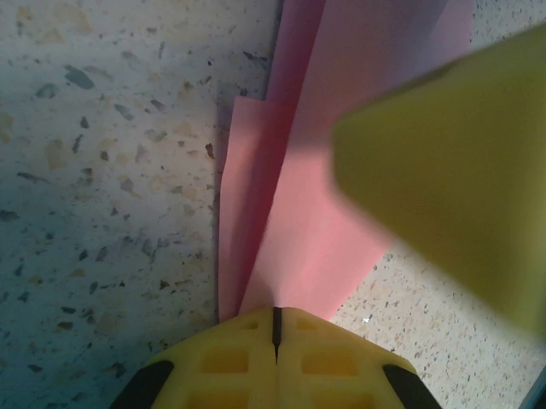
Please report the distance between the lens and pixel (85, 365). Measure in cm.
about 6.8 centimeters
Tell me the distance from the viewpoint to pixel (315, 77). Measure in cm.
about 9.3 centimeters
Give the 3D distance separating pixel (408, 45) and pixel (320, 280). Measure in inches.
about 3.4 inches
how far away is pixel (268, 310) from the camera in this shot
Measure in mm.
about 86 millimeters
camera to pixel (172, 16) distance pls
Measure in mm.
about 70 millimeters
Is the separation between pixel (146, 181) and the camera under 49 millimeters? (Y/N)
N
